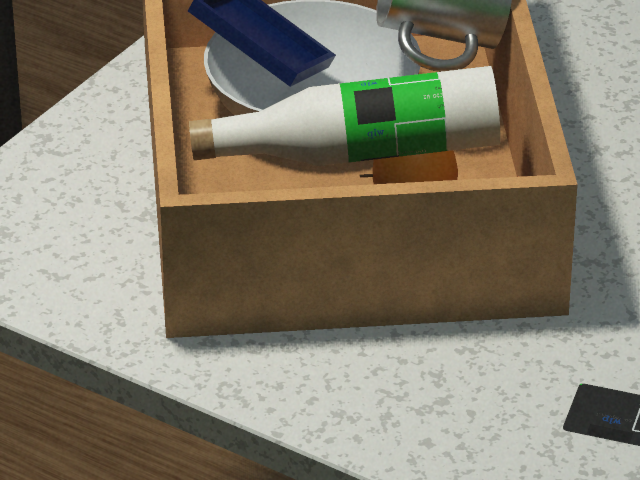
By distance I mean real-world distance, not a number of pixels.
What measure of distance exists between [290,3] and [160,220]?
0.36 metres

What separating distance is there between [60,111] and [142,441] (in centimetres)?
82.6

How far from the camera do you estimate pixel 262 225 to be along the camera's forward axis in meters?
2.02

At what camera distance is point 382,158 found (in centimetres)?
212.0

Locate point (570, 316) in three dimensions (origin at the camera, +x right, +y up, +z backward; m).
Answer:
(0.187, -0.057, -2.091)

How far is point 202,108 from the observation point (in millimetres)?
2305

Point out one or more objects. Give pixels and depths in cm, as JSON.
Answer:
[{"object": "bottle", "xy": [363, 120], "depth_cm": 209.1}]

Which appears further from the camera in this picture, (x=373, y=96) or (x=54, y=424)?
(x=54, y=424)

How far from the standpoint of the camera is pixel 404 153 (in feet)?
6.93

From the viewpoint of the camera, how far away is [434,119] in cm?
209.2

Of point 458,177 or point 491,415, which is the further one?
point 458,177

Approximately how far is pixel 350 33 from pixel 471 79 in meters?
0.25

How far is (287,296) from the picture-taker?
6.749ft

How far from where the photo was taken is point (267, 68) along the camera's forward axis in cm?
224.0

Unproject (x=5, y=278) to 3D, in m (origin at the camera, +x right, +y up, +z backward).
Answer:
(-0.238, -0.029, -2.128)

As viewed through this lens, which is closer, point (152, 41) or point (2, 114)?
point (152, 41)

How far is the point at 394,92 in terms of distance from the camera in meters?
2.10

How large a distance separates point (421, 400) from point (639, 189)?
1.031 feet
